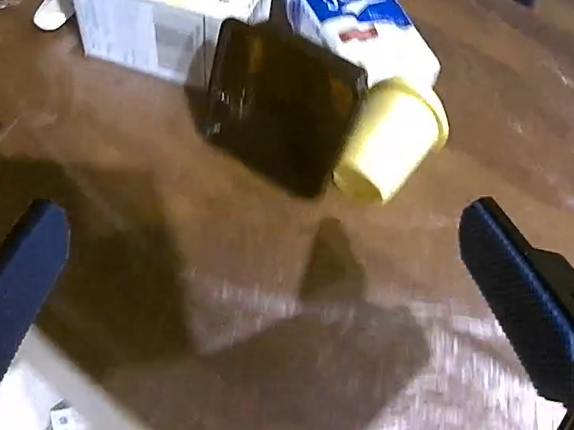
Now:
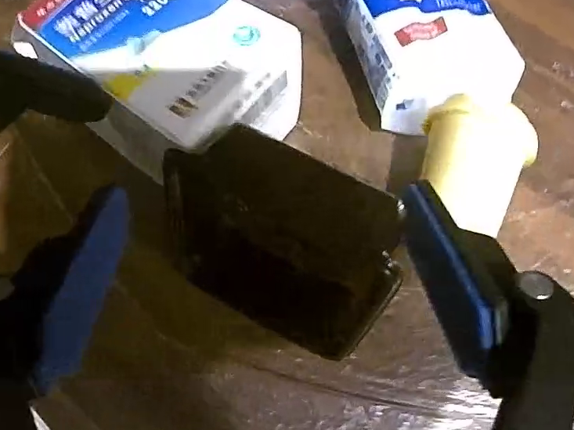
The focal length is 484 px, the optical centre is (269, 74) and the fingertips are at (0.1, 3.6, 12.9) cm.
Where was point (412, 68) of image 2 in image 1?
[353, 59]
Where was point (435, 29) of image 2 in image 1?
[369, 34]
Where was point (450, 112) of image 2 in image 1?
[388, 87]
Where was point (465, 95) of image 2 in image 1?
[400, 77]
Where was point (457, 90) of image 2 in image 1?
[393, 74]
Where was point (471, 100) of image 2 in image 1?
[404, 82]
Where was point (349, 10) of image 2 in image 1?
[301, 19]
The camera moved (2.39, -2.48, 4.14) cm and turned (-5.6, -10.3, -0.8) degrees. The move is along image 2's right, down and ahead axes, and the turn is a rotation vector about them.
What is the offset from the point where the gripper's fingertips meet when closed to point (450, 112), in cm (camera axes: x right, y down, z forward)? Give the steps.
Same point in image 1: (388, 87)
Lens distortion: small
Corrected for the turn = (388, 87) rotated by (5.6, 10.3, 0.8) degrees = (486, 41)
Parallax in y = 41 − 112 = -71 px
Pixels from centre = 41 − 74 = -33 px
Depth = (focal length × move down − pixels from centre × move ahead) ÷ parallax = (484 × (-2.48) − (-33) × 4.14) ÷ (-71) = (-1200.32 − (-136.62)) ÷ (-71) = -1063.7 ÷ (-71) = 15.0 cm
Right of the camera ≈ 5.9 cm
Down from the camera ≈ 1.2 cm
From the fingertips = (right, down, depth) − fingertips = (5.9, 1.2, 15.0) − (0.1, 3.6, 12.9) = (5.8, -2.4, 2.1) cm
Would the fingertips close on that exact spot? no
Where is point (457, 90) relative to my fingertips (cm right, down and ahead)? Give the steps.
Same point in image 1: (393, 74)
Lens distortion: small
Corrected for the turn = (393, 74) rotated by (5.6, 10.3, 0.8) degrees = (493, 27)
Parallax in y = 27 − 90 = -63 px
Pixels from centre = 27 − 74 = -47 px
Depth = (focal length × move down − pixels from centre × move ahead) ÷ parallax = (484 × (-2.48) − (-47) × 4.14) ÷ (-63) = (-1200.32 − (-194.58)) ÷ (-63) = -1005.74 ÷ (-63) = 16.0 cm
Right of the camera ≈ 6.5 cm
Down from the camera ≈ 0.6 cm
From the fingertips = (right, down, depth) − fingertips = (6.5, 0.6, 16.0) − (0.1, 3.6, 12.9) = (6.4, -3.0, 3.1) cm
Would the fingertips close on that exact spot? no
